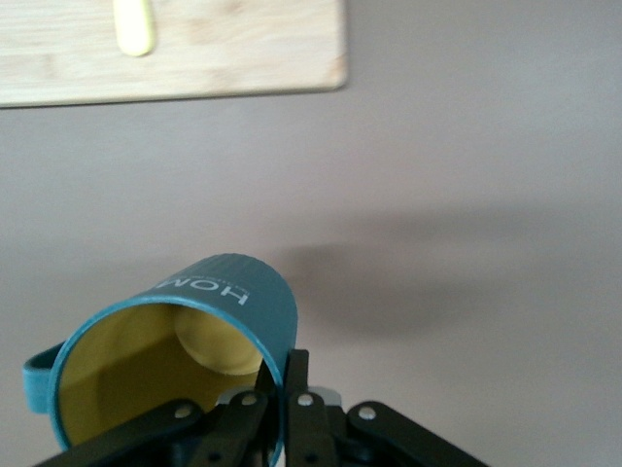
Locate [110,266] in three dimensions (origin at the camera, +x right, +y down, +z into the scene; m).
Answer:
(-0.190, 0.029, 0.349)

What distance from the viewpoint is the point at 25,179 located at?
0.334 m

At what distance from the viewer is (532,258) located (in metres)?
0.342

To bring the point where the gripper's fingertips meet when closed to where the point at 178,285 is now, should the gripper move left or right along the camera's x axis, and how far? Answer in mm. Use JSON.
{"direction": "left", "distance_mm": 40}

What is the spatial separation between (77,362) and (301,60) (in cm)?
26.1

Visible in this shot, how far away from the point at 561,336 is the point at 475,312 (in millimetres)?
87

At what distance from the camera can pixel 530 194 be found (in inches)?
13.01

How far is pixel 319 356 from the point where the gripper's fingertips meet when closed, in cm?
20.9

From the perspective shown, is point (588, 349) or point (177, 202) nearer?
point (177, 202)

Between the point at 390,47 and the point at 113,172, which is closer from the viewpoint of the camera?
the point at 390,47

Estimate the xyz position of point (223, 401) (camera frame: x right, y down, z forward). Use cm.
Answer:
(-3.1, 5.8, 13.0)

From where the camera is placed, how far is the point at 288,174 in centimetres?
33.0

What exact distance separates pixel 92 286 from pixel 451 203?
341 mm

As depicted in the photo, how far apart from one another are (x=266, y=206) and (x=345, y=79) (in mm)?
127

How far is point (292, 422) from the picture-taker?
0.344ft

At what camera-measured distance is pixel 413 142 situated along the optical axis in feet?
1.060

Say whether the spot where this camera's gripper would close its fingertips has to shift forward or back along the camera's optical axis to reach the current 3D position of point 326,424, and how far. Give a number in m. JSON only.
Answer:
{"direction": "back", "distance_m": 0.058}

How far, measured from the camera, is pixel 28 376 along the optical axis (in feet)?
0.490

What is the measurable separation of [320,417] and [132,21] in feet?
1.070

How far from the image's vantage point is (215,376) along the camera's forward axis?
0.704 ft

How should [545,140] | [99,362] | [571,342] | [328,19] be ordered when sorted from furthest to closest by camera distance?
[571,342]
[545,140]
[328,19]
[99,362]

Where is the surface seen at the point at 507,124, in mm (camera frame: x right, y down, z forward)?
(166, -95, 319)

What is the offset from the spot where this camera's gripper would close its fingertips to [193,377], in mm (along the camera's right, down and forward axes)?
(-55, 19, 44)

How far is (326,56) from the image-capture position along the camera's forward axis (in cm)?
30.2

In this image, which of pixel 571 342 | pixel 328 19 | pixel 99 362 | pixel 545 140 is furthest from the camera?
pixel 571 342

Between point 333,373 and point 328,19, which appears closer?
point 328,19

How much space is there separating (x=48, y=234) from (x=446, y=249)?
1.201 feet
